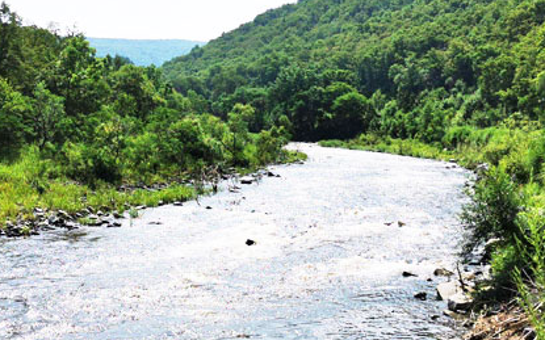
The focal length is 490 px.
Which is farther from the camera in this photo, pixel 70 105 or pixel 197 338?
pixel 70 105

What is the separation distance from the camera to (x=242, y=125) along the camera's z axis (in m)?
58.1

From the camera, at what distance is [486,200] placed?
1288 centimetres

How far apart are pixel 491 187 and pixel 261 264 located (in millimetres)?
7969

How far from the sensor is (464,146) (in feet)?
221

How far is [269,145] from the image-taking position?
58064 mm

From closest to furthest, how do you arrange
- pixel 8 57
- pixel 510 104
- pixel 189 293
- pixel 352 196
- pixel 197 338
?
pixel 197 338 < pixel 189 293 < pixel 352 196 < pixel 8 57 < pixel 510 104

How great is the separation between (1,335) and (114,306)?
2846mm

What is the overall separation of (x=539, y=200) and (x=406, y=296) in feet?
15.1

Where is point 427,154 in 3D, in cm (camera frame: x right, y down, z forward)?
(2188, -216, 7052)

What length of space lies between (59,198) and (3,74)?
2634 centimetres

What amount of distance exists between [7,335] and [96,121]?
33241 mm

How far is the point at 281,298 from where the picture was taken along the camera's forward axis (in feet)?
45.1

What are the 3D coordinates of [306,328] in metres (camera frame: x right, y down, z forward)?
(0.81, 3.78, 11.52)

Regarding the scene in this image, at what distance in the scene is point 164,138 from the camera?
144ft

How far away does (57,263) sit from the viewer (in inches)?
679

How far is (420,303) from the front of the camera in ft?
41.9

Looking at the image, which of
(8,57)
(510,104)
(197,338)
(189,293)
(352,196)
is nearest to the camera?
(197,338)

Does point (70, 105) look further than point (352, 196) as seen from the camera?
Yes

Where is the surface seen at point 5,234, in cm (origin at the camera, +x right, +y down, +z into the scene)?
(-1196, 289, 2168)

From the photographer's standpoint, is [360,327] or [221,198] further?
[221,198]

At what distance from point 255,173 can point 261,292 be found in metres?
32.6

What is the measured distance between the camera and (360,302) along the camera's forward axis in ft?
43.3
